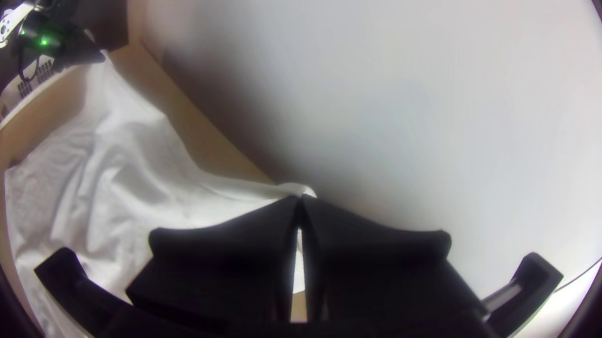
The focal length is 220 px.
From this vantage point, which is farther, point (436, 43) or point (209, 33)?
point (209, 33)

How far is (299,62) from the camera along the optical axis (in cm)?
35.5

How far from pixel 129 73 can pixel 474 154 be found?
0.72m

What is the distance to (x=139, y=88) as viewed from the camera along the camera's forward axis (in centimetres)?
37.1

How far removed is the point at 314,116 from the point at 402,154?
0.17 m

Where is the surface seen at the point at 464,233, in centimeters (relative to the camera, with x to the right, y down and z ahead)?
(32.3, 17.9, 30.7)

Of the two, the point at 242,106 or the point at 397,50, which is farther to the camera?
the point at 242,106

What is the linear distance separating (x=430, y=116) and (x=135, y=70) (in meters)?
0.63

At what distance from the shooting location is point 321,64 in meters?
0.34

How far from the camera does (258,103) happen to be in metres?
0.47

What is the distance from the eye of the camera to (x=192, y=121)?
372mm

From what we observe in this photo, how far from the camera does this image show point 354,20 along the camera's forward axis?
265 mm

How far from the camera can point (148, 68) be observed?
41.7 centimetres

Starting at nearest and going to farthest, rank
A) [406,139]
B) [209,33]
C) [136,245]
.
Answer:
1. [136,245]
2. [406,139]
3. [209,33]

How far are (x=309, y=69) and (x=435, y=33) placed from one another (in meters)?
0.21

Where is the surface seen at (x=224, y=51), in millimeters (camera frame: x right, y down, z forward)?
(-181, -217, 447)

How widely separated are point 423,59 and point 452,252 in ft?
1.33

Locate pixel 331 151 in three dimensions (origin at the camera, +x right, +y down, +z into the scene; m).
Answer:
(0.057, 0.015, 0.412)

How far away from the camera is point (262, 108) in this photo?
1.526 feet

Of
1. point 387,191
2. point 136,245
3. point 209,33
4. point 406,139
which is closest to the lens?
point 136,245

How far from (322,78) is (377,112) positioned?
0.10m

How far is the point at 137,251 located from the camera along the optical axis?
20.2 centimetres

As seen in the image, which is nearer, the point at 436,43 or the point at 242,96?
the point at 436,43
